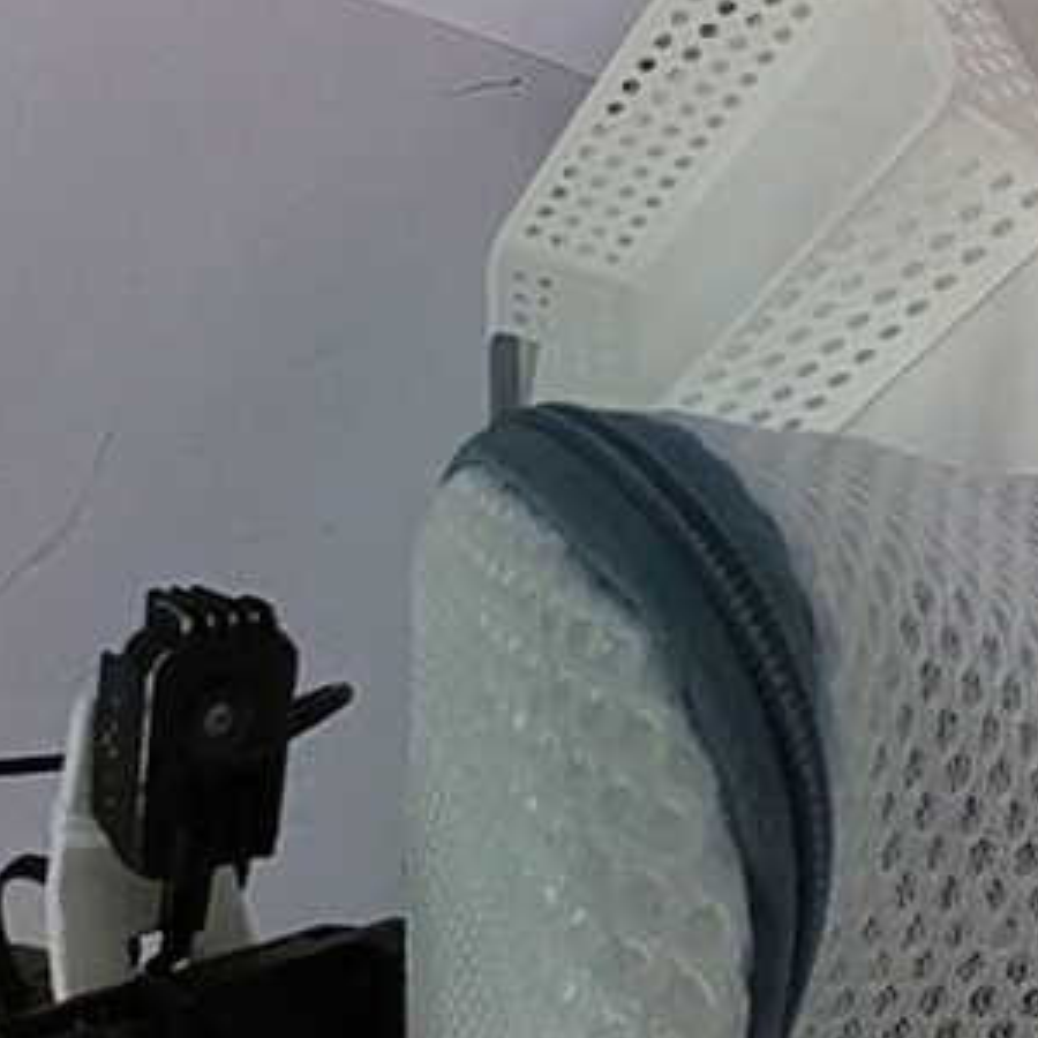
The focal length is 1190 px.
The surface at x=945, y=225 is 4 cm above the table.
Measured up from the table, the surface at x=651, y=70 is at 7 cm.
